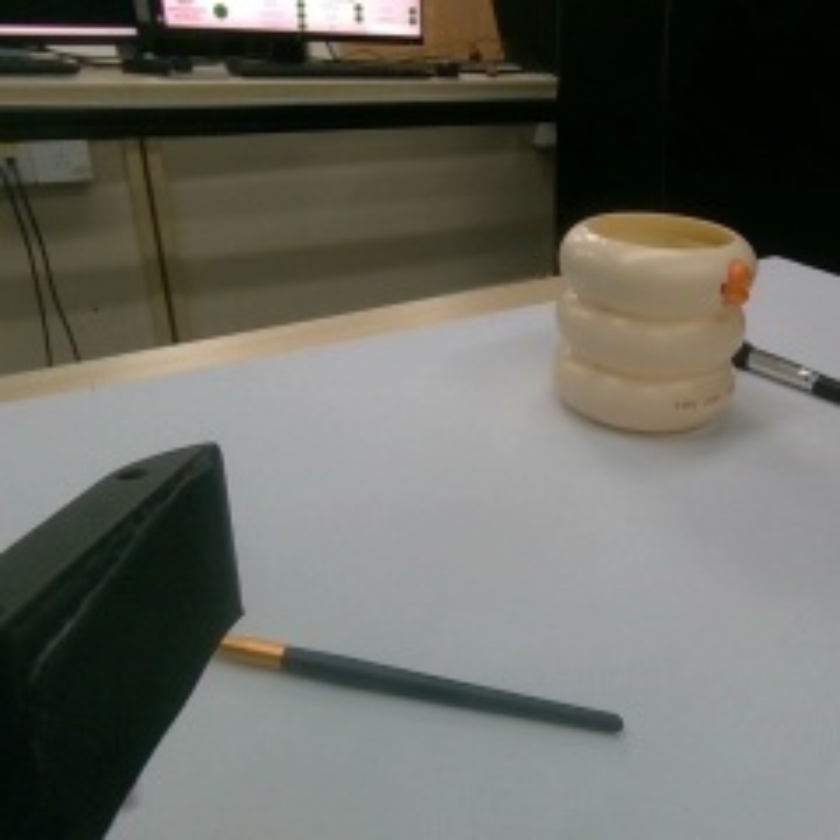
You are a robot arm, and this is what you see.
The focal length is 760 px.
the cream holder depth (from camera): 36 centimeters
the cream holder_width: 10 centimeters
